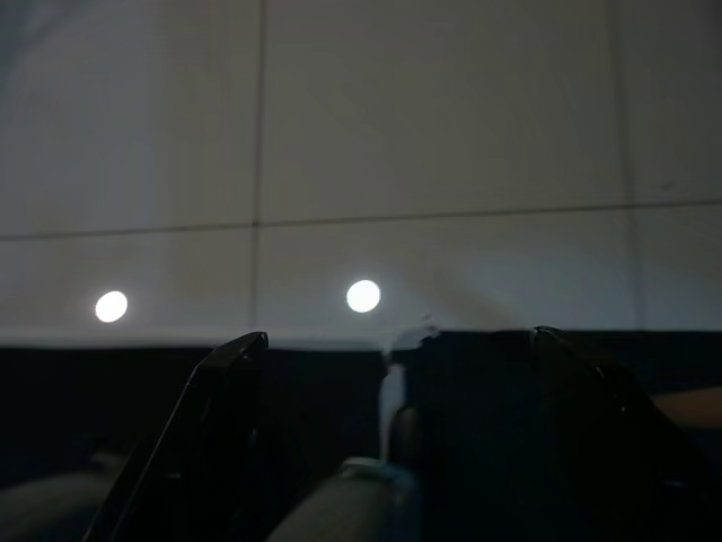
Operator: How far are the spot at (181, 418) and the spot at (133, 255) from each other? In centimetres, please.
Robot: Around 82.9 cm, point to point.
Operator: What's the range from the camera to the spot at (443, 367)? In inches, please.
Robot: 26.3 in.
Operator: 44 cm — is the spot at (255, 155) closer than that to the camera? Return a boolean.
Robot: false
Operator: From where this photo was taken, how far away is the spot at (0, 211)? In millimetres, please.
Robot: The depth is 885 mm.
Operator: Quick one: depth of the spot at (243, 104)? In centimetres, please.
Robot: Its depth is about 82.4 cm.
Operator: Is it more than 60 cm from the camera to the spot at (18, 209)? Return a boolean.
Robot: true
